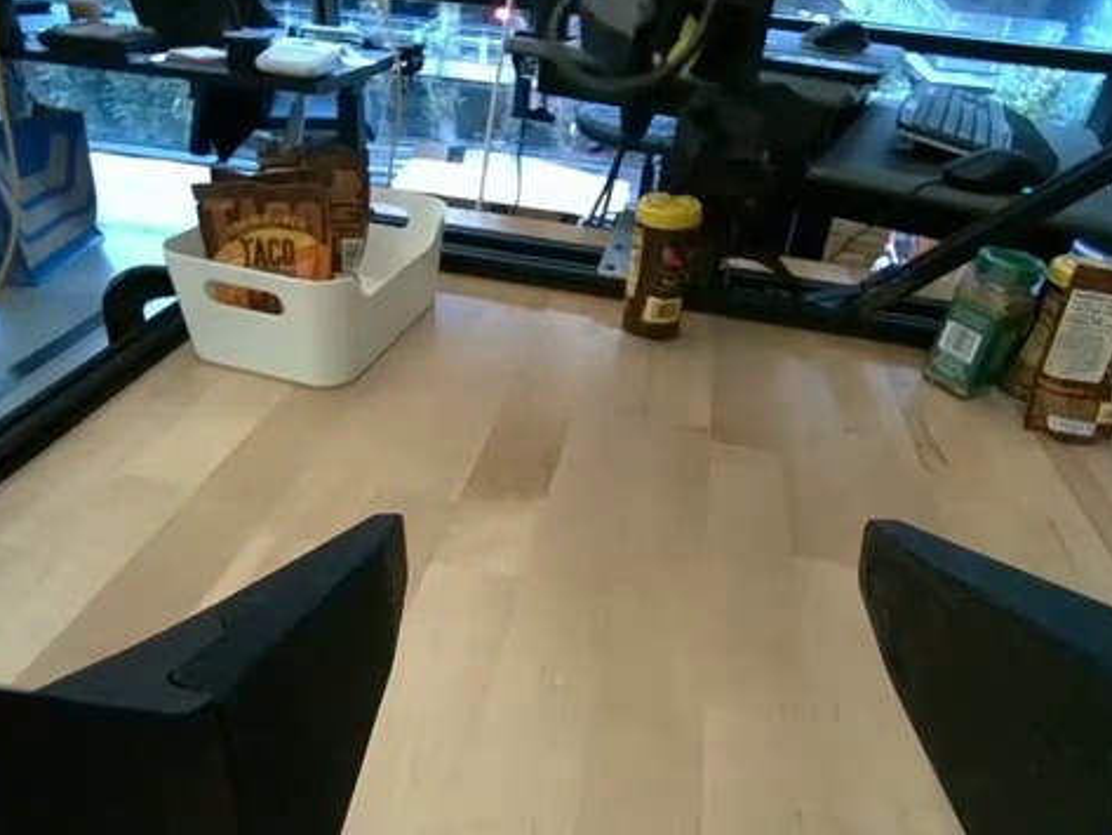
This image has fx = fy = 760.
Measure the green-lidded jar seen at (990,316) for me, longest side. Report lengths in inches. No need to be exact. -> That's around 4 in.
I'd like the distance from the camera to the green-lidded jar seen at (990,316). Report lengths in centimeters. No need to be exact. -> Around 55 cm.
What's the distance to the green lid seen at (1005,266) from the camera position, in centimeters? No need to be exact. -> I'd estimate 54 cm.
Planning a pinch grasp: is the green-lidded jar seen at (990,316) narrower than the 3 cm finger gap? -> no
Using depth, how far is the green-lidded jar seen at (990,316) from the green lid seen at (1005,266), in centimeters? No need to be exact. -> That's roughly 4 cm.
